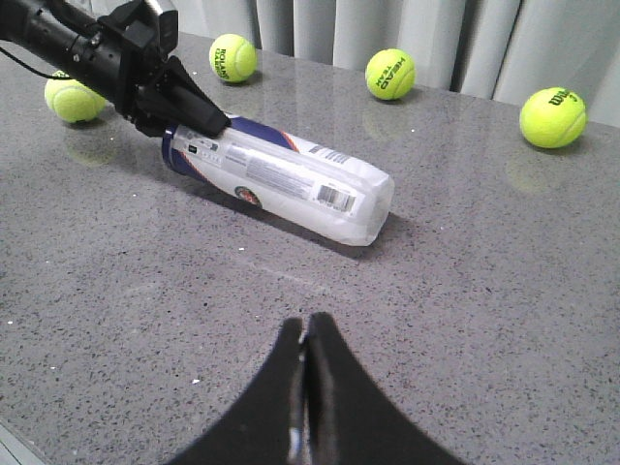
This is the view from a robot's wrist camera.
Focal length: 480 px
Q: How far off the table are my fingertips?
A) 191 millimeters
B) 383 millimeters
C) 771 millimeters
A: A) 191 millimeters
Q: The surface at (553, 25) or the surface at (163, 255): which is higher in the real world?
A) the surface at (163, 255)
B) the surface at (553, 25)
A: B) the surface at (553, 25)
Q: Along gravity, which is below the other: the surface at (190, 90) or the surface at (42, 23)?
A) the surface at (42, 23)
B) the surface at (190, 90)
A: B) the surface at (190, 90)
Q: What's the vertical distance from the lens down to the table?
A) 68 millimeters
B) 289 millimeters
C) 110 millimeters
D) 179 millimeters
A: B) 289 millimeters
